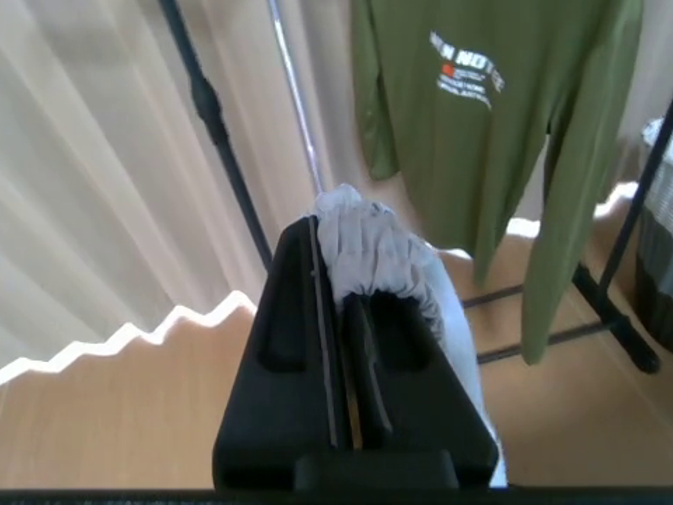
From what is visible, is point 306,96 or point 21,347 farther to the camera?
point 21,347

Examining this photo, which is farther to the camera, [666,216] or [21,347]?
[21,347]

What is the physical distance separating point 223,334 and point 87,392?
0.425 meters

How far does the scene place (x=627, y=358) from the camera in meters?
1.097

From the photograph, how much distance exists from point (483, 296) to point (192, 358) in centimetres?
80.7

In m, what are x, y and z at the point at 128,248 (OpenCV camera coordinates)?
(-0.493, -0.008, 1.038)

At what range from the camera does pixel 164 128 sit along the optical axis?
0.816 meters

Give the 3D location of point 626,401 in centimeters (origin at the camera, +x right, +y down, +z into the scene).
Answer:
(62.8, 32.6, 104.5)

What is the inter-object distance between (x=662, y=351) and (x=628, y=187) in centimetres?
40.9

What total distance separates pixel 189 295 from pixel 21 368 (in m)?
0.641

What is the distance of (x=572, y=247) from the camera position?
0.658m

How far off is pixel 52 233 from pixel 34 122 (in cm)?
28.3

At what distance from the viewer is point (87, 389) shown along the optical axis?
124.2cm

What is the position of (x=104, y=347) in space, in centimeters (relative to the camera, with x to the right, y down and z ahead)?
(-69.6, 28.5, 130.6)

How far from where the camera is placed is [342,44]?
0.783 metres

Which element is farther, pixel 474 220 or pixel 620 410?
pixel 620 410

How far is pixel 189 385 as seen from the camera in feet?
3.943

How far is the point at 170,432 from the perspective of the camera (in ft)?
3.712

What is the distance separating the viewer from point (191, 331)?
1.295m

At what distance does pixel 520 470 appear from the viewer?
99.9cm

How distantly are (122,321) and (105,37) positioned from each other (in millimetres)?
804
